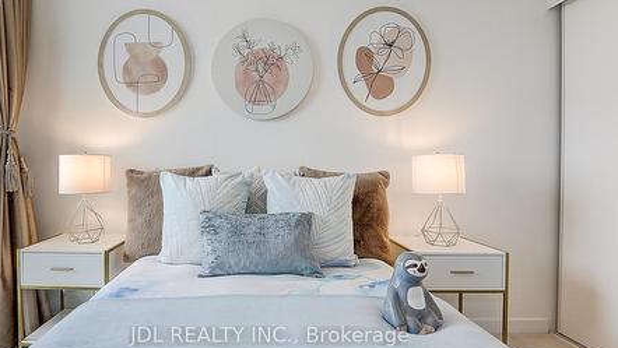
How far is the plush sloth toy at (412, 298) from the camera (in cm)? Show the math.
Endpoints: (411, 251), (411, 333)
Actual span ≈ 26.4 cm
Span in pixels = 333 - 251 = 82 px
Focal length ≈ 450 px
Distance from the camera = focal length * actual span / span in pixels = 450 * 26.4 / 82 = 144.9 cm
